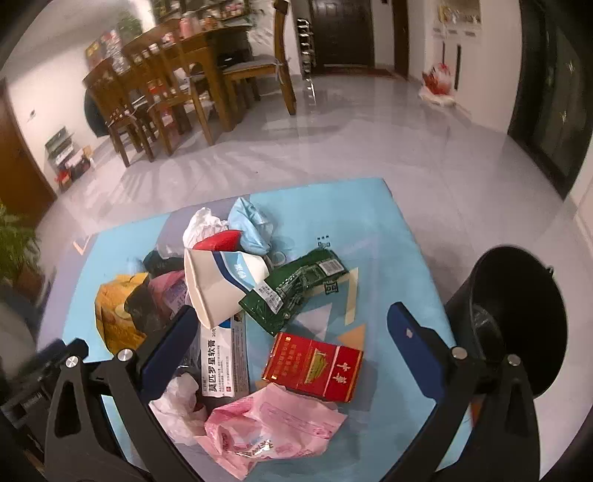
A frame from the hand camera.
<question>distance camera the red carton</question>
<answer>around 195 mm</answer>
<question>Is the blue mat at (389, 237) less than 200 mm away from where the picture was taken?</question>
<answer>no</answer>
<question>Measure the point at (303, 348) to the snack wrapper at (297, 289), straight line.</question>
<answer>around 62 mm</answer>
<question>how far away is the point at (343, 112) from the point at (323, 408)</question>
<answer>around 1743 mm</answer>
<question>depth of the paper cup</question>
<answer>around 223 mm</answer>
